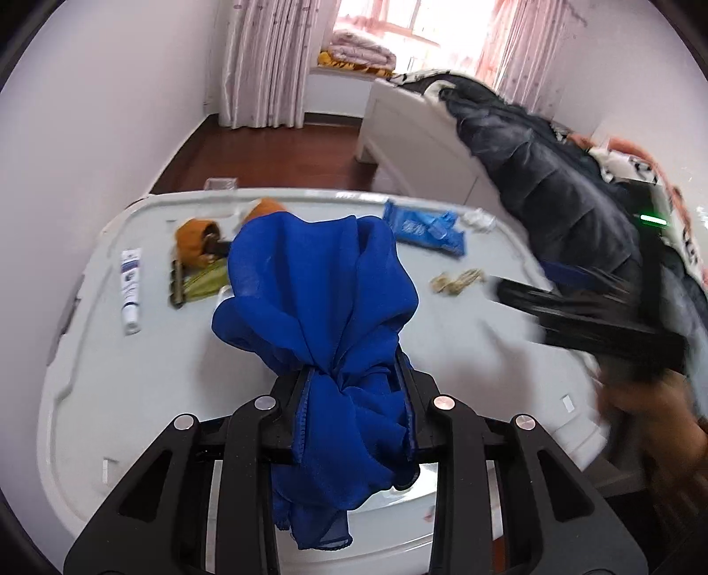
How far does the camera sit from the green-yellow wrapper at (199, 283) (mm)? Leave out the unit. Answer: 230
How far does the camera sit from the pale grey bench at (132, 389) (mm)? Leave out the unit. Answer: 156
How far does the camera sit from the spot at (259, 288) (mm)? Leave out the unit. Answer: 107
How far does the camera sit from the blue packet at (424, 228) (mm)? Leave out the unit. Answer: 344
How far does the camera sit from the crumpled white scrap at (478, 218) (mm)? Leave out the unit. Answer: 407
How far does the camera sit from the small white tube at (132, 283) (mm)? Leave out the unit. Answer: 204
